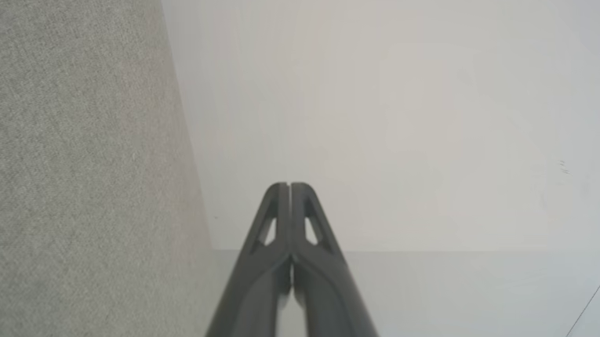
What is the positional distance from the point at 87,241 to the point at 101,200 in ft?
0.09

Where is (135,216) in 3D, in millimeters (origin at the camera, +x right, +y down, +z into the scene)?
(-123, 35, 286)

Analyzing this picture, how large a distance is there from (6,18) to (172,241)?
0.26 meters

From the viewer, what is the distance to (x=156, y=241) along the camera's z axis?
1.074ft

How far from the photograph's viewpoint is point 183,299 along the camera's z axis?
0.41 metres

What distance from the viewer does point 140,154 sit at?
292 mm

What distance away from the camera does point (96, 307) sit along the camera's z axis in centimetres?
24.1

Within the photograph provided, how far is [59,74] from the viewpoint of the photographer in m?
0.19

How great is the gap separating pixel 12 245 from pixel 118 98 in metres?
0.12

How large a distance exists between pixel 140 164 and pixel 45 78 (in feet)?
0.39

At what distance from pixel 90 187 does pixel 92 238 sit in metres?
0.03

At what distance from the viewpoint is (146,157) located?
30.4 centimetres

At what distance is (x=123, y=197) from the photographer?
0.27m

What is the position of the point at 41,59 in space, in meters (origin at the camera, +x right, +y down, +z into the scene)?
(-0.128, -0.054, 0.179)

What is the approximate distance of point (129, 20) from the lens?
0.893ft

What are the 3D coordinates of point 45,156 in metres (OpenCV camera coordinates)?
(-0.127, -0.006, 0.186)

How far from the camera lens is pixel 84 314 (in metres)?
0.23
